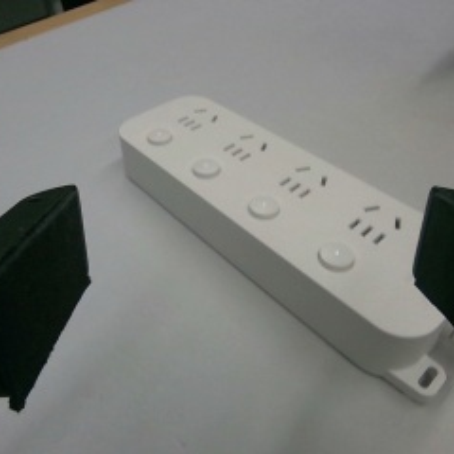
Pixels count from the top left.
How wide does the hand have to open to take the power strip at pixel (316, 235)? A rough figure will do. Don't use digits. Seventy-four millimetres
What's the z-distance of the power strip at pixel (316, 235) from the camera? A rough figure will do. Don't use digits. One hundred eighty-two millimetres
